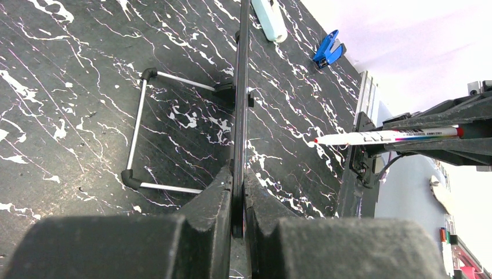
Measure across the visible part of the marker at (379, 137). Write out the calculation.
Real size ≈ 12.6 cm
Opposite edges: (314, 141), (463, 132)
Size in the image = √((463 − 314)² + (141 − 132)²) = 149 px
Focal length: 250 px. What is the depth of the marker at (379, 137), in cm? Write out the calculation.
Distance from the camera = focal length × real size ÷ size in the image = 250 × 12.6 ÷ 149 = 21.1 cm
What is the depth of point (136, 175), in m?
0.282
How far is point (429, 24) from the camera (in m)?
0.626
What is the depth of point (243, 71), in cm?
15.0
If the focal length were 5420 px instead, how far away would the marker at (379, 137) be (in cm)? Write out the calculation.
Distance from the camera = focal length × real size ÷ size in the image = 5420 × 12.6 ÷ 149 = 458.3 cm
